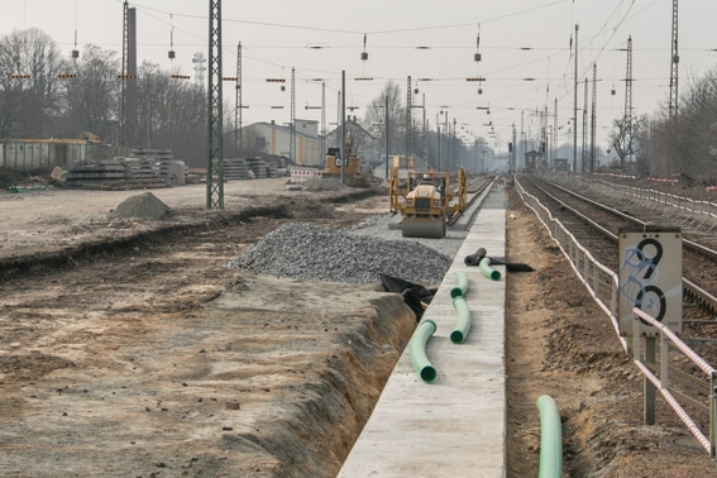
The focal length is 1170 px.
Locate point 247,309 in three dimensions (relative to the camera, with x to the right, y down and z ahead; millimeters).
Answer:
(-1772, 1116, 18652)

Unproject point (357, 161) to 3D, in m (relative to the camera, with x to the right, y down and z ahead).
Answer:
(-0.08, -5.10, 76.45)

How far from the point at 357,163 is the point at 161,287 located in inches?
2171

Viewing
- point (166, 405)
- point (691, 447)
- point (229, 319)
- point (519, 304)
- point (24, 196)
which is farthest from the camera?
point (24, 196)

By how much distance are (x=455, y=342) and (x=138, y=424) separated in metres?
5.63

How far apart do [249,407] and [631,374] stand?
4126 mm

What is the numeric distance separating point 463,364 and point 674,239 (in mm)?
3566

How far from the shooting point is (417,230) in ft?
113

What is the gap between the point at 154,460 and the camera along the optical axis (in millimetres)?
9173

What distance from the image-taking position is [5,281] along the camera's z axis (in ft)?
72.1

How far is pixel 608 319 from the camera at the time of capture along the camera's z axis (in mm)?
16825

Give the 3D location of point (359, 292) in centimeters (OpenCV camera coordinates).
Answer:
(2, 97, 2124)

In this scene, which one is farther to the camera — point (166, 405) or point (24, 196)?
point (24, 196)

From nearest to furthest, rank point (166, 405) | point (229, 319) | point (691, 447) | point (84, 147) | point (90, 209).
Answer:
1. point (691, 447)
2. point (166, 405)
3. point (229, 319)
4. point (90, 209)
5. point (84, 147)

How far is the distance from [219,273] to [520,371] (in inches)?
419

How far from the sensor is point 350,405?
519 inches

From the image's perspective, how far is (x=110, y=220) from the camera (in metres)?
35.6

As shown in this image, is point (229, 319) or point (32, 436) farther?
point (229, 319)

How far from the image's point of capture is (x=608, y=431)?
399 inches

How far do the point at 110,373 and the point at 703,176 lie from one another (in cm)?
7209

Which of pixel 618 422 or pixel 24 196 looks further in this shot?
pixel 24 196

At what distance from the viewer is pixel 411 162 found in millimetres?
54416

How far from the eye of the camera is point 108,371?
42.4 feet
